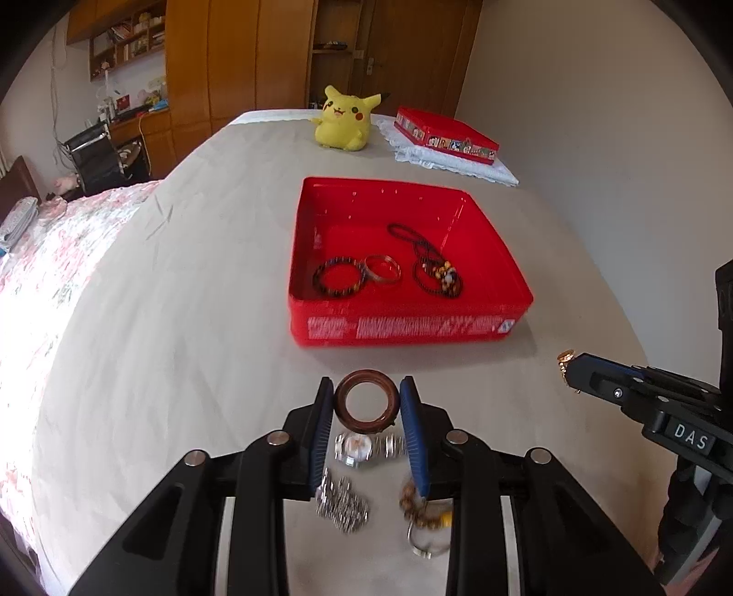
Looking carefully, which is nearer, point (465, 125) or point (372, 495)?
point (372, 495)

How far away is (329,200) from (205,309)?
0.232m

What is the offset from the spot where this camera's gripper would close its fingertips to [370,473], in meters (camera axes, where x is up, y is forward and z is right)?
(-0.101, 0.076, 0.004)

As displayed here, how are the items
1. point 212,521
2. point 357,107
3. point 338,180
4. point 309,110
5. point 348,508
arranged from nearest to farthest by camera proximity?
1. point 212,521
2. point 348,508
3. point 338,180
4. point 357,107
5. point 309,110

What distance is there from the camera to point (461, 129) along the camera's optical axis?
66.8 centimetres

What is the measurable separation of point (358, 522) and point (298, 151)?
684 millimetres

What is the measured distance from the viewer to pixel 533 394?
0.267 metres

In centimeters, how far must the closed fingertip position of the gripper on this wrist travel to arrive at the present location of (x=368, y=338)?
13.8

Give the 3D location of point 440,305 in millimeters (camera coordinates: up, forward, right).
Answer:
(5, 242, 65)

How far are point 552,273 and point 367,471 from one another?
43.9 centimetres

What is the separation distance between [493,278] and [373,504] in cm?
30.1

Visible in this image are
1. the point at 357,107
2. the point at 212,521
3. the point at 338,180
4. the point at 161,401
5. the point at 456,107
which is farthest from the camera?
the point at 456,107

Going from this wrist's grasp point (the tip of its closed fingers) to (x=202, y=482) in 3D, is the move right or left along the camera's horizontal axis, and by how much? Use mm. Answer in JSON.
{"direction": "left", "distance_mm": 44}

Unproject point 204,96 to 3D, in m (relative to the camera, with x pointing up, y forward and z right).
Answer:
(1.568, 1.331, -1.176)

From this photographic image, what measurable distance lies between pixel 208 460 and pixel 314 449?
34 mm

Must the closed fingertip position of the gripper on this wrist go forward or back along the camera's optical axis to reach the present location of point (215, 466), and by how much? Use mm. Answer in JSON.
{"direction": "back", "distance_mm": 63}

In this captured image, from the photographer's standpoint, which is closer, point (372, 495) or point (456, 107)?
point (372, 495)

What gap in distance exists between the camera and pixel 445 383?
266mm

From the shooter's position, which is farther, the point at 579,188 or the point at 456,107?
the point at 456,107

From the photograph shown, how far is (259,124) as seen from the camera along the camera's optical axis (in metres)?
0.703

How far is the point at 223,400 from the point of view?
0.225m

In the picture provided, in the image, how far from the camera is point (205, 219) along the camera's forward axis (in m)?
0.375

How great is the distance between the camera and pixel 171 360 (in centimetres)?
23.6

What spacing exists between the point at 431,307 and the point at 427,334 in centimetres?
4.4

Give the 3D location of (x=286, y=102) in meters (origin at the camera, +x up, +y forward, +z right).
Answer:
(1.491, 1.544, -0.568)

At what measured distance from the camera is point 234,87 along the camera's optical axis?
1348mm

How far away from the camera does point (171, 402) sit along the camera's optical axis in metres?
0.211
